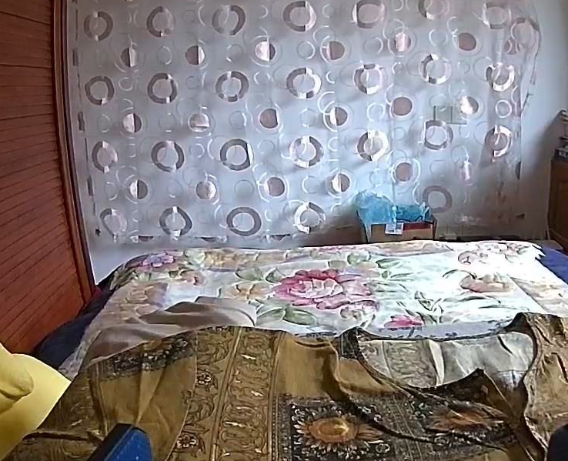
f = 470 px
**Question:** please estimate depth for the surface at (392,293)
**Answer:** Approximately 3.9 ft.

**Question:** Is the surface at (232,280) nearer to the camera than the surface at (329,121), or the other way round?
**Answer:** Going with the surface at (232,280).

**Question:** Relative to the camera, is the surface at (385,195) farther off than the surface at (379,357)? Answer yes or no.
**Answer:** yes

**Question:** Checking: how far is the surface at (311,235) from my camera right now?
**Answer:** About 7.1 ft from the camera.

